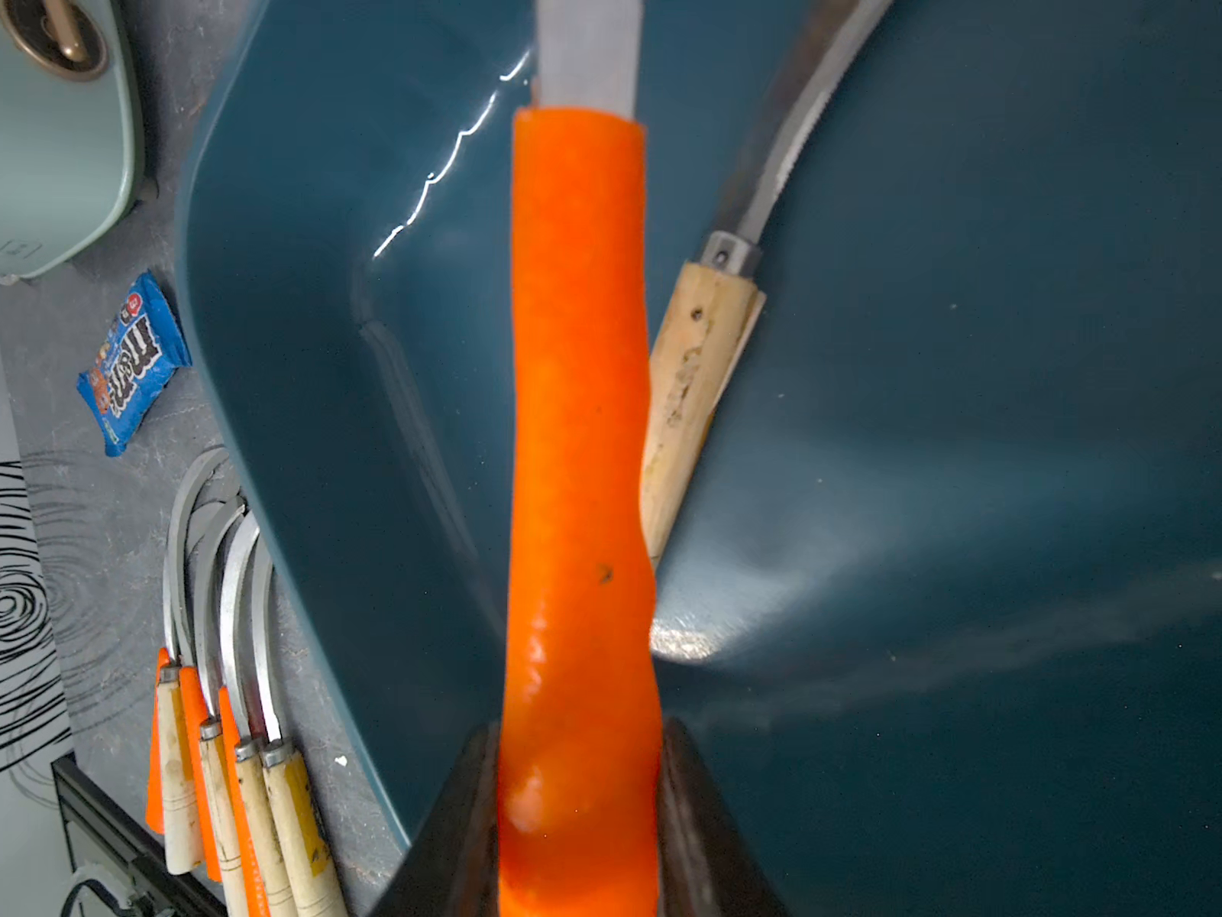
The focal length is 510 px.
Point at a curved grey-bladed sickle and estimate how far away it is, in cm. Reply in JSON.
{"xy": [235, 635], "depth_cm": 32.7}
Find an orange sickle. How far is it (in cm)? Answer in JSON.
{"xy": [582, 704], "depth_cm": 7.1}
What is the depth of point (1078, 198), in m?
0.110
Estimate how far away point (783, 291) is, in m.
0.140
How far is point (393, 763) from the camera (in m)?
0.158
